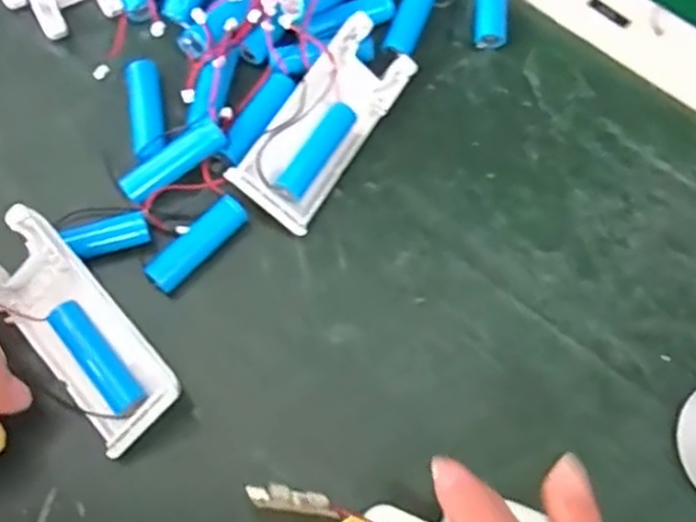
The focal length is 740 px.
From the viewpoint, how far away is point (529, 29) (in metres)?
0.381

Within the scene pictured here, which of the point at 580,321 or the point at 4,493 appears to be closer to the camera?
the point at 4,493

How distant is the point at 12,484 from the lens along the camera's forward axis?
0.294 m

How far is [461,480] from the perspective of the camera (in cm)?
21.8

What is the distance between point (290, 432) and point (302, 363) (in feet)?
0.097

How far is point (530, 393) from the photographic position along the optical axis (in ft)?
1.036

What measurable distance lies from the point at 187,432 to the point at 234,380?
2.9 cm

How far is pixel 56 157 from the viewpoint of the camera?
1.111 feet

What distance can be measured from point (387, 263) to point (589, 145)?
118 millimetres

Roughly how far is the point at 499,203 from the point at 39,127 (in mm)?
219

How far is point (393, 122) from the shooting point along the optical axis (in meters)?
0.358

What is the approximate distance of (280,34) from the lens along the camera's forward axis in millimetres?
355

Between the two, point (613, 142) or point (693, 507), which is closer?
point (693, 507)

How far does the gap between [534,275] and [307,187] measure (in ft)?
0.362

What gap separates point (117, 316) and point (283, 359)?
7.2 centimetres

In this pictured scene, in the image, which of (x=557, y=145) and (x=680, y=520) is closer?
(x=680, y=520)

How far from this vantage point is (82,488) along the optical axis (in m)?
0.294

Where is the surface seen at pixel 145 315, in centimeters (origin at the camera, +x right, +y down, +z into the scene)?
(-8.9, 2.4, 32.2)

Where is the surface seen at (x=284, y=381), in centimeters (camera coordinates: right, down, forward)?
(-2.7, 5.2, 31.5)

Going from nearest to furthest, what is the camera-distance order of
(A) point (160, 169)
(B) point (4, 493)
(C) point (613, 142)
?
1. (B) point (4, 493)
2. (A) point (160, 169)
3. (C) point (613, 142)

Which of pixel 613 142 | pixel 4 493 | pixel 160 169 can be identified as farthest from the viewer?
pixel 613 142

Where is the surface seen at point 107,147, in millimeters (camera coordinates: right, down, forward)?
(-112, -53, 340)

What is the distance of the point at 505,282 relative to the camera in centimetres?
33.4
